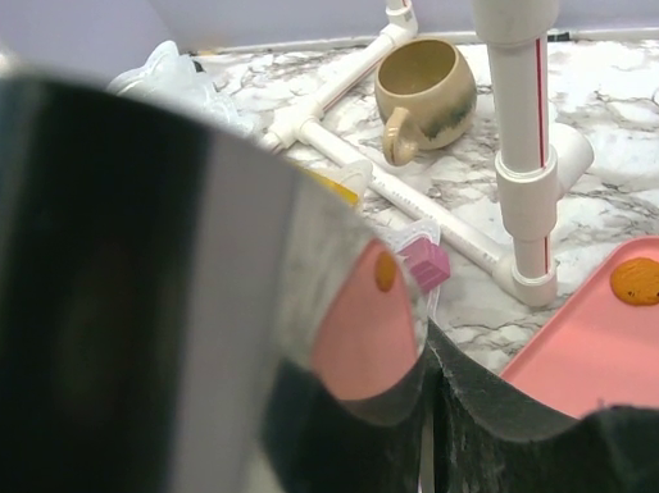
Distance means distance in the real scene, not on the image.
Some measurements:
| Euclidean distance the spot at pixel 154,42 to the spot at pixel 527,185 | 778 mm |
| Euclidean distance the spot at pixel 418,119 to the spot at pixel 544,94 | 261 mm |
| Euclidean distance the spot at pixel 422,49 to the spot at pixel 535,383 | 345 mm |
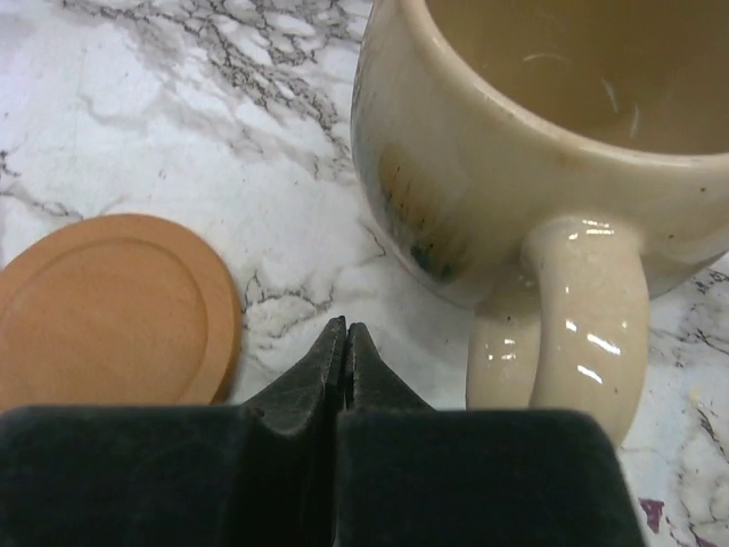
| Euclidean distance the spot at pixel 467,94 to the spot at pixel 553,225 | 26 mm |
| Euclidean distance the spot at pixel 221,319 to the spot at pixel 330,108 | 100 mm |
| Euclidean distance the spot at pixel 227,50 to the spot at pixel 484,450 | 213 mm |
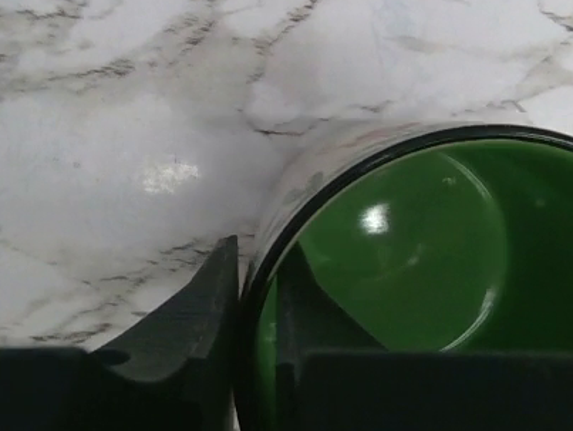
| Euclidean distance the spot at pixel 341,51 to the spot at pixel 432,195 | 71 mm |
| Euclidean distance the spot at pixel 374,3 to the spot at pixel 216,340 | 170 mm |
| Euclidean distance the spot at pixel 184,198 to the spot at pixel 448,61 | 119 mm |
